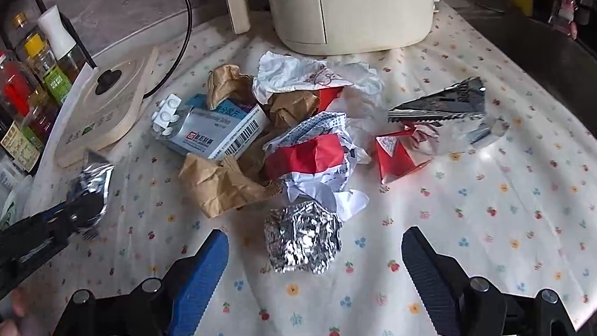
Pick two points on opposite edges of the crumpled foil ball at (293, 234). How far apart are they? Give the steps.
Actual size ≈ 4.6 cm
Endpoints: (264, 234), (340, 236)
Size in the image = √((340 - 264)² + (236 - 234)²) = 76 px
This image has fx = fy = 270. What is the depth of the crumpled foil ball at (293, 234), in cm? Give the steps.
Distance from the camera = focal length · actual size / size in the image = 270 · 4.6 / 76 = 16.3 cm
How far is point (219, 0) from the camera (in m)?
0.41
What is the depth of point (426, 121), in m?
0.17
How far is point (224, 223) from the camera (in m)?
0.20
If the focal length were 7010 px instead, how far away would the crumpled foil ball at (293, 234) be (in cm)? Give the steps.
Distance from the camera = focal length · actual size / size in the image = 7010 · 4.6 / 76 = 424.3 cm
